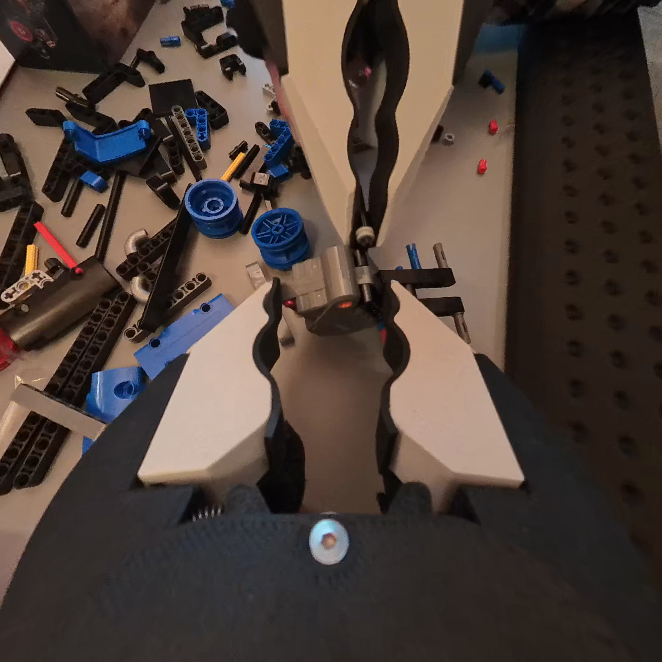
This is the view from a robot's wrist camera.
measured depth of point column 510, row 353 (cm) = 18.5
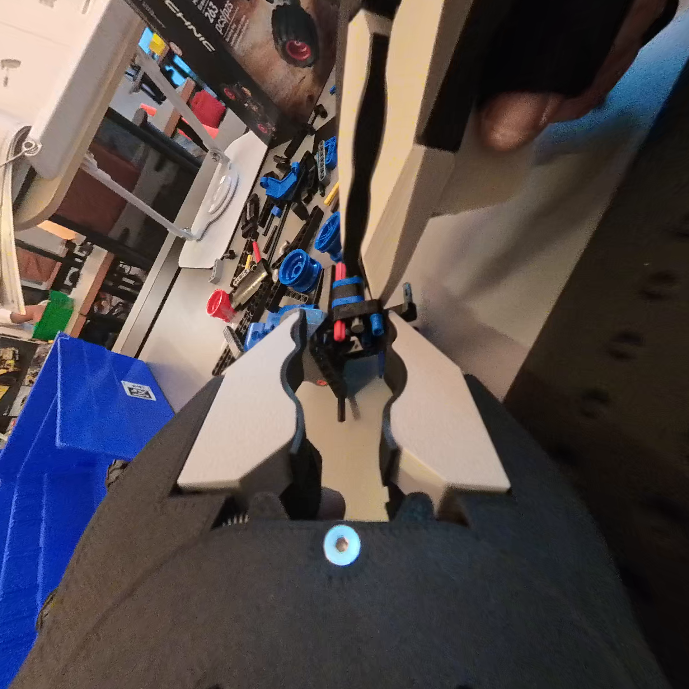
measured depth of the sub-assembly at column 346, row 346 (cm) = 13.9
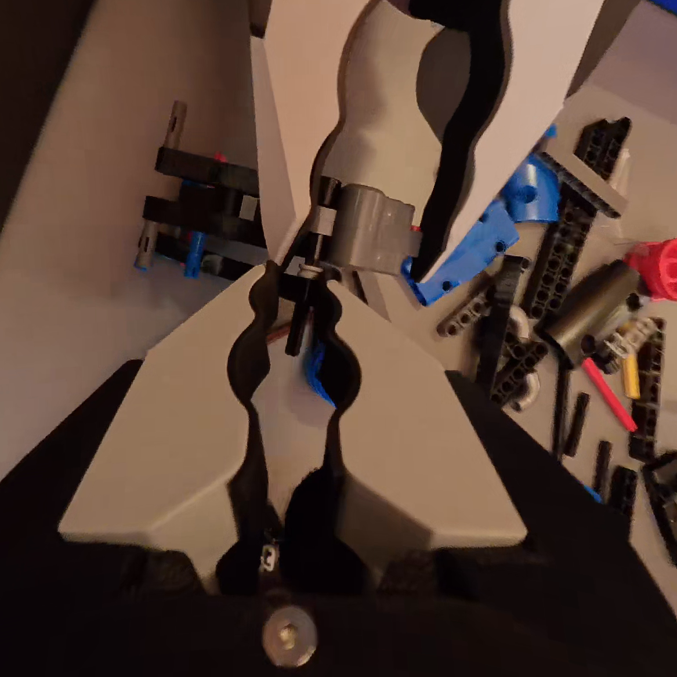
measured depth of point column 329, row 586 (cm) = 19.6
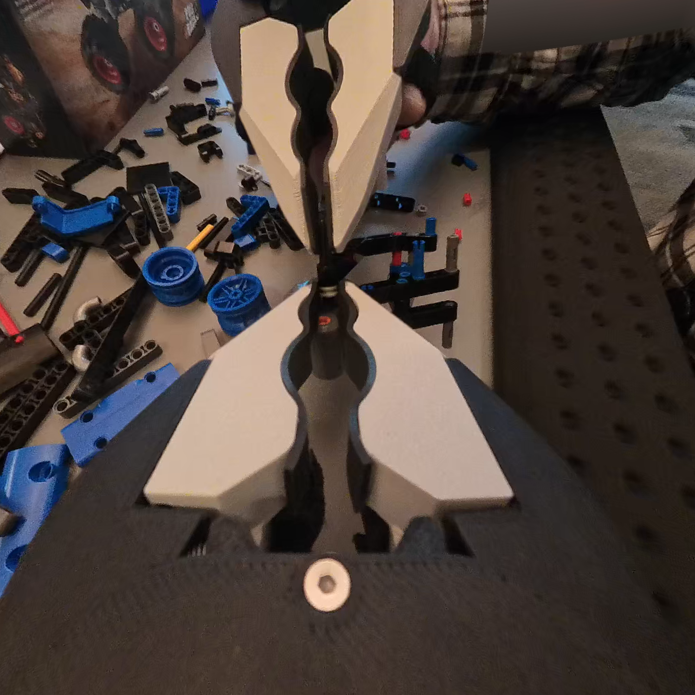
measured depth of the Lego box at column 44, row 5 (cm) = 21.7
